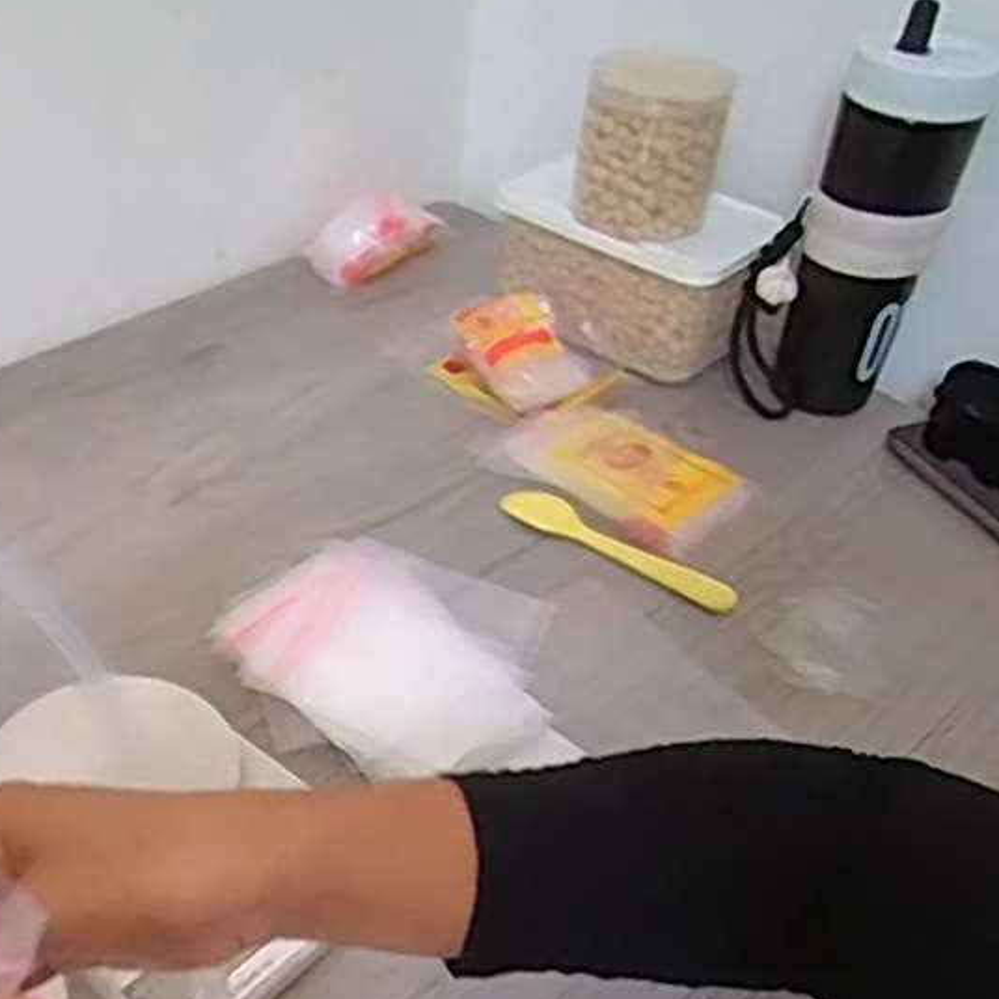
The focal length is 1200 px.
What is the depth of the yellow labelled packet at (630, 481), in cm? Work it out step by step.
Endpoints: (518, 423), (722, 520)
True size ≈ 14.7 cm
Apparent size = sqrt((722 - 518)^2 + (520 - 423)^2) = 226 px
Depth = focal length * true size / apparent size = 1200 * 14.7 / 226 = 78.1 cm
